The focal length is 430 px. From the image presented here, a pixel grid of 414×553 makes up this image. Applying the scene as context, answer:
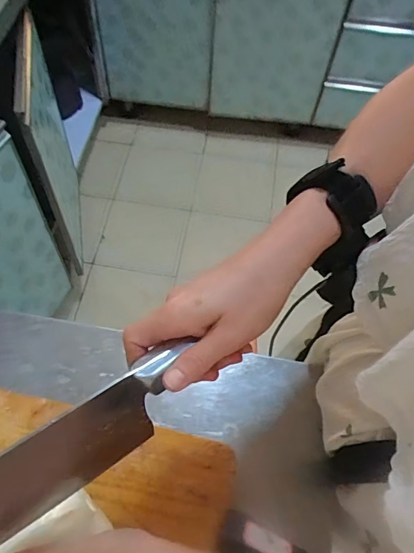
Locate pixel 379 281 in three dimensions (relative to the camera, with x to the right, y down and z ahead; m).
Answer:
(0.107, 0.005, 0.277)

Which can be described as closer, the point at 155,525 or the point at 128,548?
the point at 128,548

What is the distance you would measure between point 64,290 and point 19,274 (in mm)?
223

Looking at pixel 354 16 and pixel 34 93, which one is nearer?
pixel 34 93

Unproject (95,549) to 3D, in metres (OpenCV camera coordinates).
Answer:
(-0.078, 0.191, 0.278)

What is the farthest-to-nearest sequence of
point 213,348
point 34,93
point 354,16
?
point 354,16, point 34,93, point 213,348

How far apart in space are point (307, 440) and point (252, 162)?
4.868 feet

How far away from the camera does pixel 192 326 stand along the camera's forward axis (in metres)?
0.27

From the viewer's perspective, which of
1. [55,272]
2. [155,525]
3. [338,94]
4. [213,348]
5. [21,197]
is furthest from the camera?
[338,94]

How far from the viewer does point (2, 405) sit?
0.41 m

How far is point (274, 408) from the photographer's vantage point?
1.622ft

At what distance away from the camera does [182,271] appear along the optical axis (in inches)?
61.61

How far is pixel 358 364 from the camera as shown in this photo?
37.9cm

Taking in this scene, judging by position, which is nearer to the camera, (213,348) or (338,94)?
(213,348)

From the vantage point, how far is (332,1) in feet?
4.80

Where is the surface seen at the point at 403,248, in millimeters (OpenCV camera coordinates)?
(114, -14, 260)

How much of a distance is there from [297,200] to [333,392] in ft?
0.65

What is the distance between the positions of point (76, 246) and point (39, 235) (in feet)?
1.29

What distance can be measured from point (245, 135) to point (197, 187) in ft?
0.96

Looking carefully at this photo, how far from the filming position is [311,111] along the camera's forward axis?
5.801ft

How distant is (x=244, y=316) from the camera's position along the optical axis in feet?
0.87

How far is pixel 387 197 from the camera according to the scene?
0.33m

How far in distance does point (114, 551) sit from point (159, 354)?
0.471ft
